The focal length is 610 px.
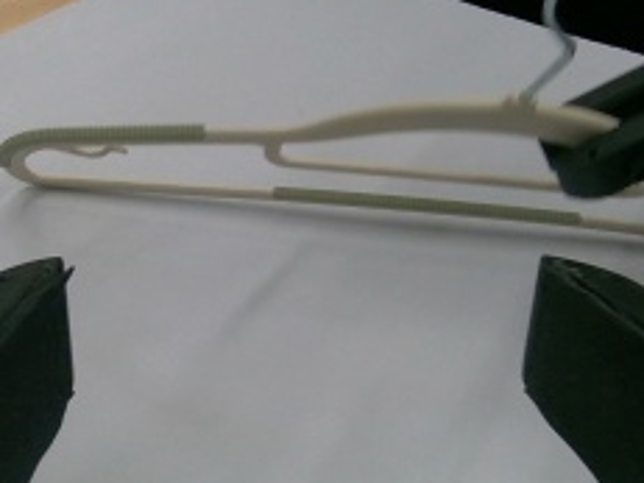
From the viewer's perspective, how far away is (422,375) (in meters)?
0.254

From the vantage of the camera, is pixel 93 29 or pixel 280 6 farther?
pixel 280 6

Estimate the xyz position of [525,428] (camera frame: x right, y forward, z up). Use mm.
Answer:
(77, 243, -72)

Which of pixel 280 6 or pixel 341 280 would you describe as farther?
pixel 280 6

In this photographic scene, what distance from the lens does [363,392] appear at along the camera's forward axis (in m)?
0.245

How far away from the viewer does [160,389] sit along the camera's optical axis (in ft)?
0.763

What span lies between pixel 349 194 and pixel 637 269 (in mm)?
141

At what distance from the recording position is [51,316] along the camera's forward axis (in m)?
0.085

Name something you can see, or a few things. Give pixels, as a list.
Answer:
- hanger [341,132]

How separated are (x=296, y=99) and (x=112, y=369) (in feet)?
0.709

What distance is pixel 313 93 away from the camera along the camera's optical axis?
0.391m

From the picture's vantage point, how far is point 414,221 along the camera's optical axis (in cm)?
31.8

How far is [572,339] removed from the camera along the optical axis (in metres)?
0.094

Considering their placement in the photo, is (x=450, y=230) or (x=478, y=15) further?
(x=478, y=15)

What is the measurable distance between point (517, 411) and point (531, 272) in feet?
0.257

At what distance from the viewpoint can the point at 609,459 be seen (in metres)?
0.088

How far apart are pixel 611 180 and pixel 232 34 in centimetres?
29.9

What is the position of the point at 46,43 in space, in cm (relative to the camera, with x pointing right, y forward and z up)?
(-19.2, 40.2, 13.9)
